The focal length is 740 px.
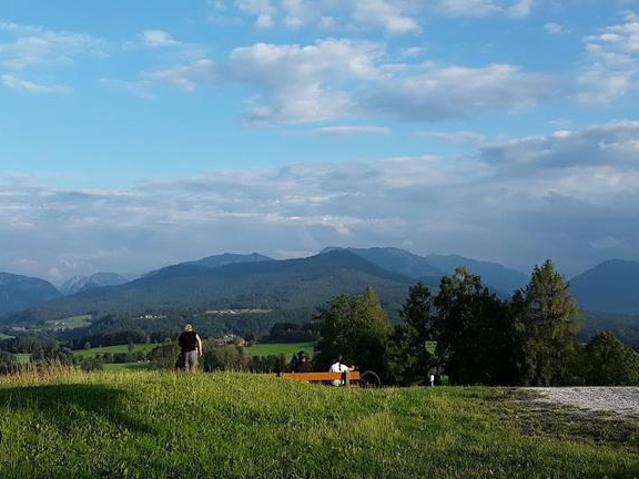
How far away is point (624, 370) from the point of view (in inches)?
1797

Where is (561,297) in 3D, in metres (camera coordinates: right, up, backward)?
(15.04, -3.62, -46.55)

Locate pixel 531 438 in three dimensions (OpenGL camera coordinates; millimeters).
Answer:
(4051, -3803, -14290)

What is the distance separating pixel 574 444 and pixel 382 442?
3.65 m

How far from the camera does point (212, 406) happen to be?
1552cm

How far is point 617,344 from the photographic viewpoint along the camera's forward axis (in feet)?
155

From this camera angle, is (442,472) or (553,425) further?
(553,425)

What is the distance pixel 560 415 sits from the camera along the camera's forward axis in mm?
17097

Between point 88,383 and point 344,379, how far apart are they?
964 cm

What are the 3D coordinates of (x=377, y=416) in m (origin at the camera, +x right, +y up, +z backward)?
(1.24, -3.78, -15.87)

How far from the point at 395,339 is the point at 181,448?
34.2 m

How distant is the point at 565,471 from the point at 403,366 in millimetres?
34415

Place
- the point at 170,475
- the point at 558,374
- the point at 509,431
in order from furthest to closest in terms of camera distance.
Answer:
the point at 558,374 > the point at 509,431 > the point at 170,475

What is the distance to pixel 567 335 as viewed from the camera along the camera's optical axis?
46438 millimetres

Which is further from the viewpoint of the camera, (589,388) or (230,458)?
(589,388)

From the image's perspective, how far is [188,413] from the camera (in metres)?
14.8

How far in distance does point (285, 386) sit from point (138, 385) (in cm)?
405

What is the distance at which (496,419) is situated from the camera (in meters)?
16.5

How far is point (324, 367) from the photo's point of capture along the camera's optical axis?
1873 inches

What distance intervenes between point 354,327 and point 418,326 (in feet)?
25.8

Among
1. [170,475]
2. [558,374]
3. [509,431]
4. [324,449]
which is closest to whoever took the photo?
[170,475]

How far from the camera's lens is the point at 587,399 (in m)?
19.6

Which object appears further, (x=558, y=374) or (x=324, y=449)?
(x=558, y=374)
